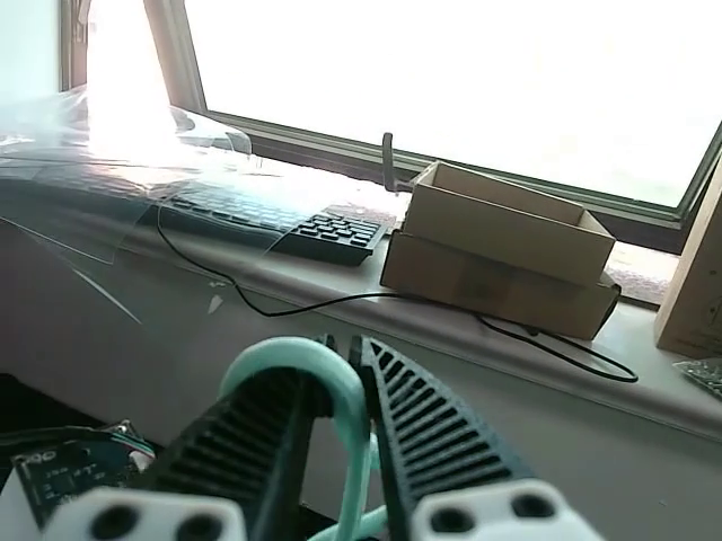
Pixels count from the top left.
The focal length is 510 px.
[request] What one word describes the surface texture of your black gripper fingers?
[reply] Ribbed
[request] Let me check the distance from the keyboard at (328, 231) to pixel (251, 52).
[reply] 37.7 cm
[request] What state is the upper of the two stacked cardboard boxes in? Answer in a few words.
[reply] Open at the top
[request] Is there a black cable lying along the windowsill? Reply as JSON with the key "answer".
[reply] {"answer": "yes"}
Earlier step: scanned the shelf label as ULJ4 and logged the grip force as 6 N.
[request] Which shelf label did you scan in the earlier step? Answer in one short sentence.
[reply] The shelf label I scanned was ULJ4.
